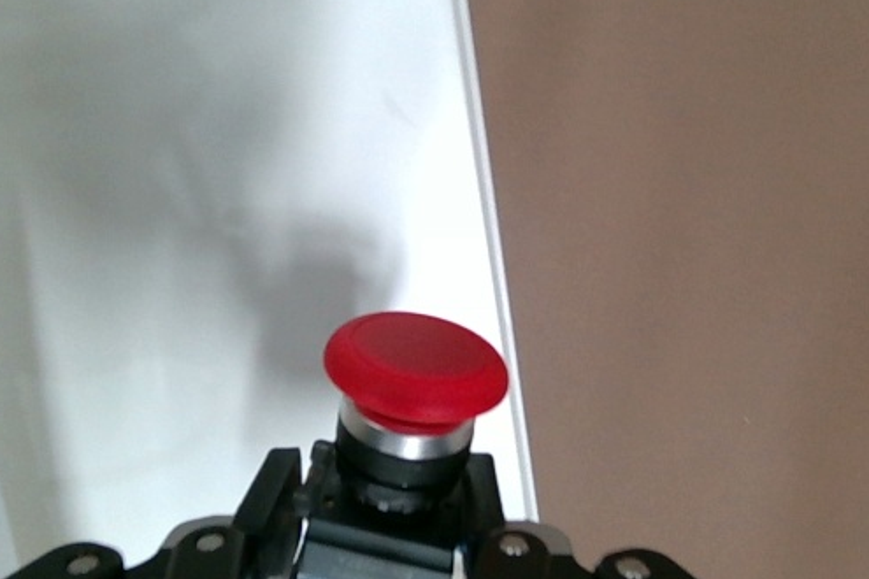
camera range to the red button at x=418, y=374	0.136 meters
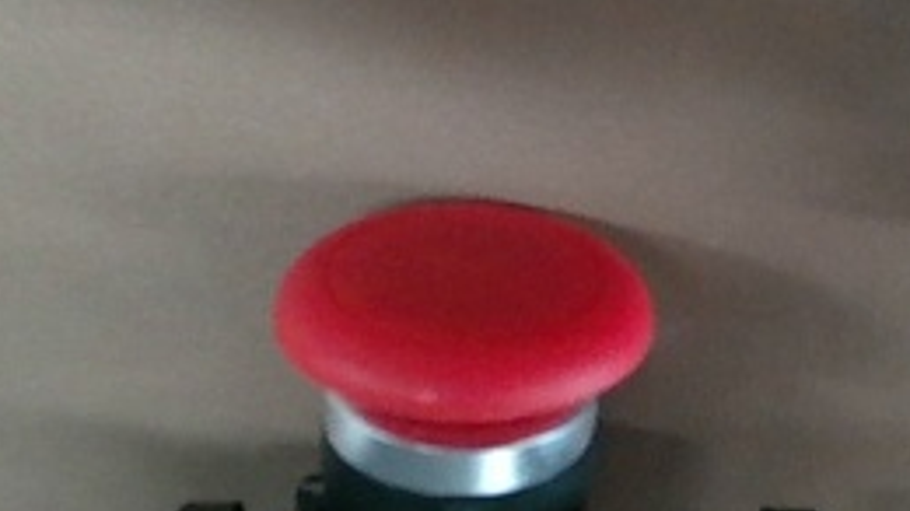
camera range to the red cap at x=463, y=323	0.135 meters
